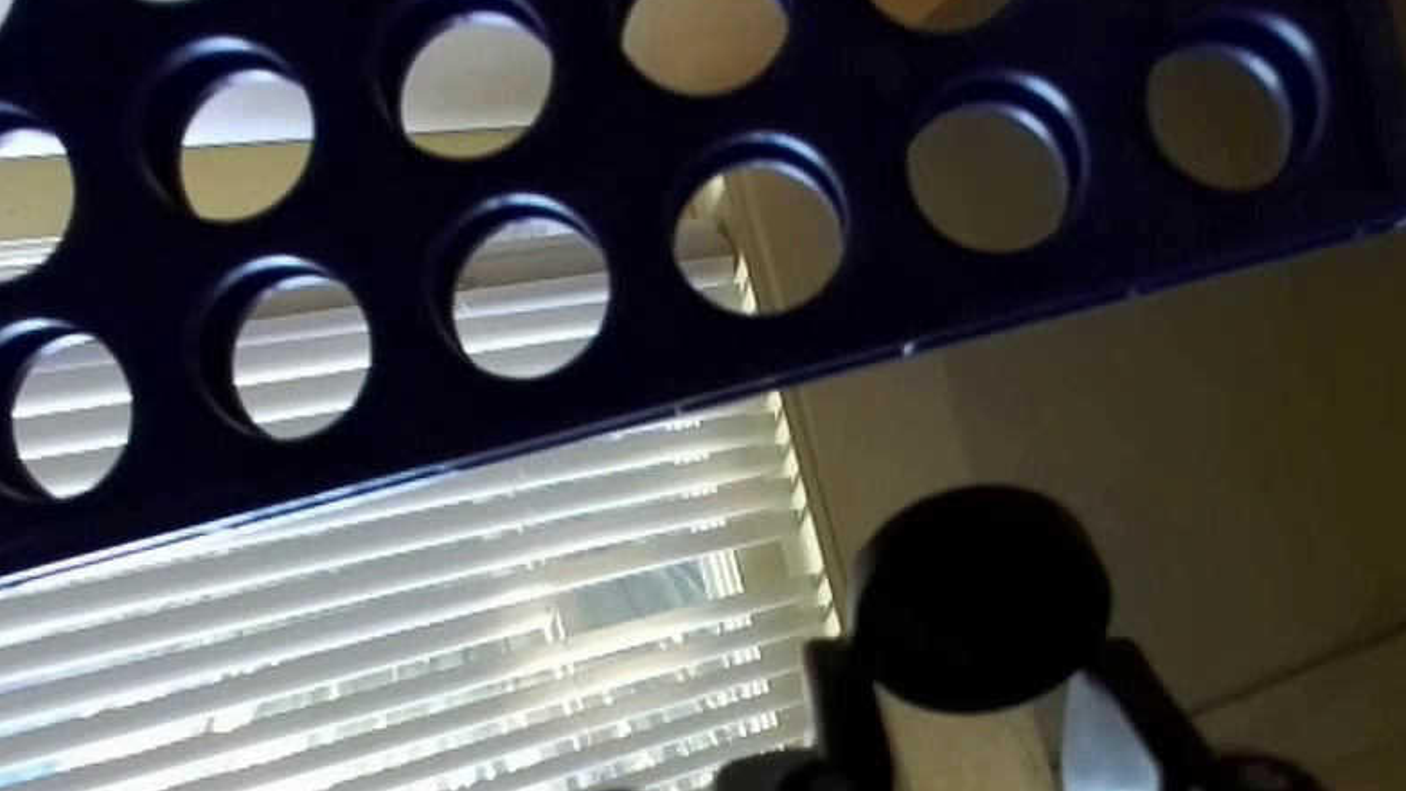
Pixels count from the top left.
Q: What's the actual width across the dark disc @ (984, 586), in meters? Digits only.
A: 0.033
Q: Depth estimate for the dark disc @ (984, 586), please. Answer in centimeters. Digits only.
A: 16.7
